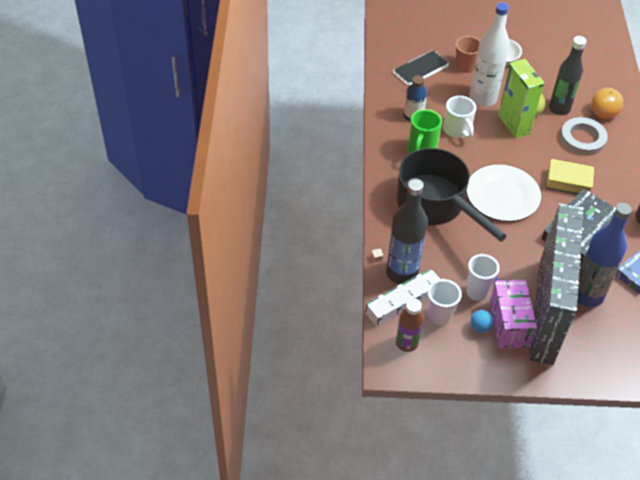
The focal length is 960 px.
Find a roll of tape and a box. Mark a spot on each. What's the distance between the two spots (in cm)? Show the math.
Roll of tape: at (586, 126), depth ≈ 252.4 cm
Box: at (557, 284), depth ≈ 195.4 cm
Offset across the image ≈ 44.5 cm
Depth offset = 252.4 - 195.4 = 57.0 cm
Total distance = √(offset across the image² + depth offset²) = √(44.5² + 57.0²) = 72.3 cm
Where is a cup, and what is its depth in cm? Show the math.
Location: (481, 276)
Opposite edges: (480, 300), (485, 255)
Apparent size = √((485 - 480)² + (300 - 255)²) = 45 px
Physical size ≈ 10.3 cm
Depth = focal length × physical size / apparent size = 960 × 10.3 / 45 = 219.7 cm
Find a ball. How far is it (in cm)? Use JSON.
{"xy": [481, 321], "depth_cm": 209.0}
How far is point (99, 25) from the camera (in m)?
2.940
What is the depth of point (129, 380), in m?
2.974
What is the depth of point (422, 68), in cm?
265.8
